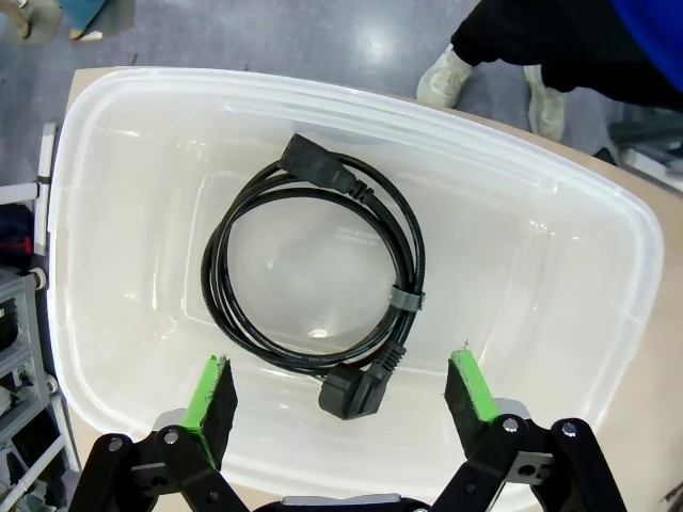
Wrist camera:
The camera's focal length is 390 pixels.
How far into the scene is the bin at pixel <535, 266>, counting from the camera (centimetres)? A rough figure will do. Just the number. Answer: 27
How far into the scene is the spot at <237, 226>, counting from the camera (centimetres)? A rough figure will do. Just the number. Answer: 27
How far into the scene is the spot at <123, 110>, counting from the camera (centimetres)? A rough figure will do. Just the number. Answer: 17
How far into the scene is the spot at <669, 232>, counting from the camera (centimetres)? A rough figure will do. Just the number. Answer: 27
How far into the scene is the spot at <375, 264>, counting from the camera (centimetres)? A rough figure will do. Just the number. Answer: 27
